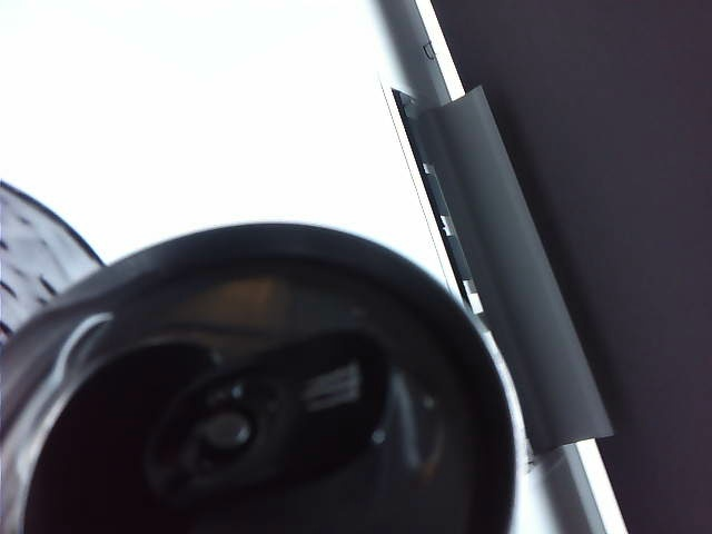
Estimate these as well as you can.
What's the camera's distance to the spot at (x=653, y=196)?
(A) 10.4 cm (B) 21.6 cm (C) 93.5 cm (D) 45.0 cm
(D) 45.0 cm
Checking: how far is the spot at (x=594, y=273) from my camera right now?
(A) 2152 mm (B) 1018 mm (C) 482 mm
(C) 482 mm
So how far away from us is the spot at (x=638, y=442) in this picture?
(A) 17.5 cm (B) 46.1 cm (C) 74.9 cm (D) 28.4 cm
(B) 46.1 cm
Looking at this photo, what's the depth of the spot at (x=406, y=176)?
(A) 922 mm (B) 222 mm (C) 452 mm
(C) 452 mm
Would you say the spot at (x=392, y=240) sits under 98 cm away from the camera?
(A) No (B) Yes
(B) Yes
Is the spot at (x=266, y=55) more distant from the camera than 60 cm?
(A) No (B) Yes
(A) No
